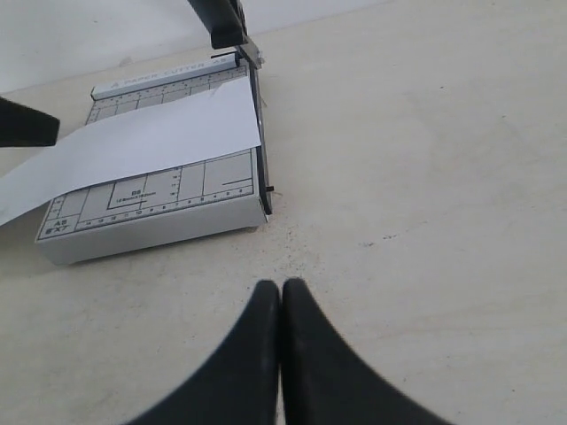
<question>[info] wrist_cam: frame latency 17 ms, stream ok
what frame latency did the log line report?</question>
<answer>17 ms</answer>
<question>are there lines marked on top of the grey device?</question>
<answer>yes, dark grid lines</answer>
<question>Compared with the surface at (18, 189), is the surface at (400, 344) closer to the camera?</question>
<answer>Yes.</answer>
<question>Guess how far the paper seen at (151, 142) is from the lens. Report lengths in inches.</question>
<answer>15.7</answer>
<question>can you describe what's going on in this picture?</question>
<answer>a grey, flat-topped device with grid lines, which looks like a paper trimmer, sits on a pale surface with a white sheet lying across it. dark gripper fingers point in from the bottom, and other dark parts show at the left and top.</answer>
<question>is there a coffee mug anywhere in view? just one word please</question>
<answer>no</answer>
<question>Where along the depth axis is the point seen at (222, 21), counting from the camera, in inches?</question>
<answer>13.2</answer>
